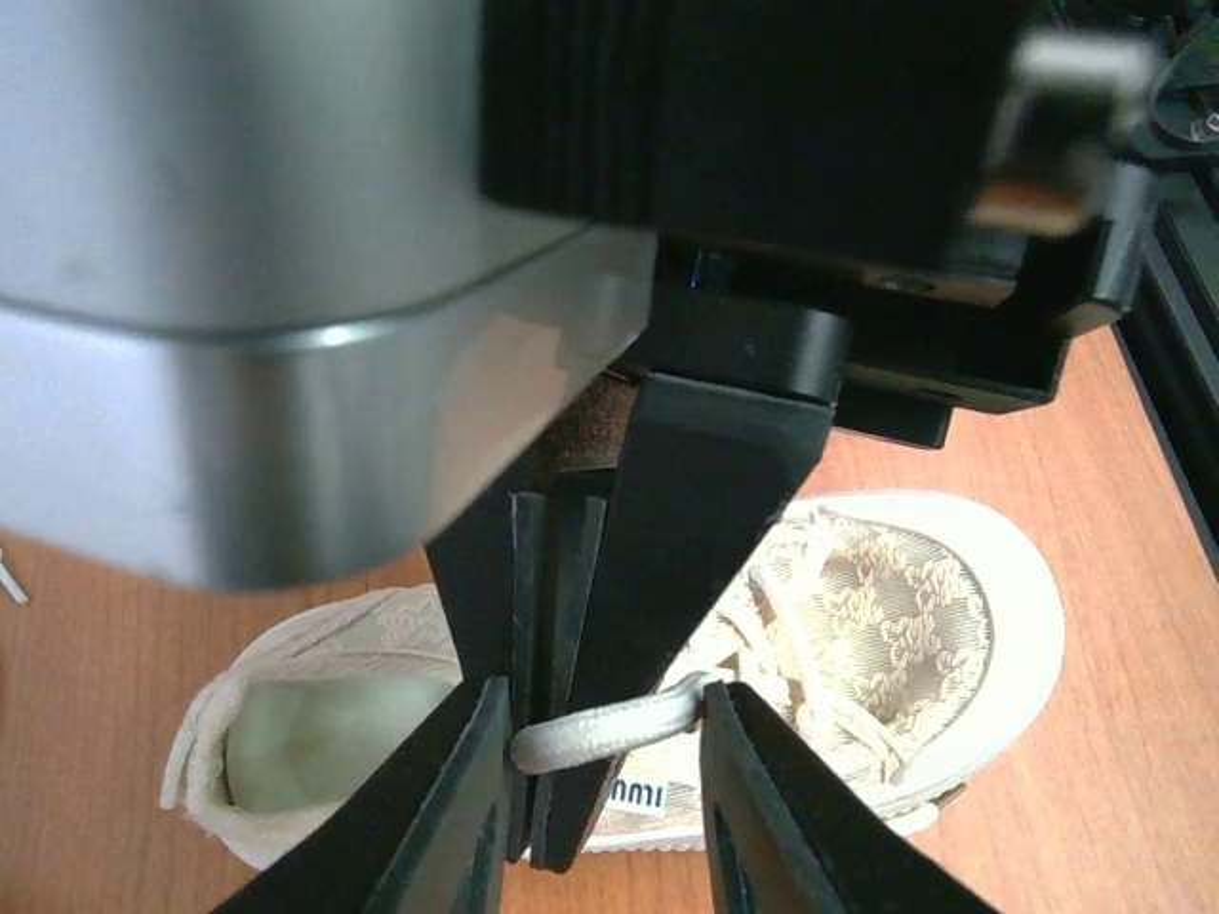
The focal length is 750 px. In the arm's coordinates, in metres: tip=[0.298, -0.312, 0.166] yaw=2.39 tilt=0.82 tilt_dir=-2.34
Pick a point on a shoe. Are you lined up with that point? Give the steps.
Shoe: at (890, 619)
Spot straight below the gripper: (607, 729)
Error right in the picture ≈ 0.084 m
Error up in the picture ≈ 0.035 m
Picture right, in the arm's axes = (cos(yaw), sin(yaw)) = (cos(2.39), sin(2.39)) = (-0.731, 0.683)
Picture up, in the arm's axes = (-sin(yaw), cos(yaw)) = (-0.683, -0.731)
Move = error right * picture right + error up * picture up = 0.084 * (-0.731, 0.683) + 0.035 * (-0.683, -0.731) = (-0.085, 0.032) m
Target = tip + move = (0.298, -0.312) + (-0.085, 0.032) = (0.213, -0.280) m
Distance to move = sqrt((-0.085)^2 + 0.032^2) = 0.091 m
Lined up (within 0.02 m)? 0.091 >= 0.02, so no
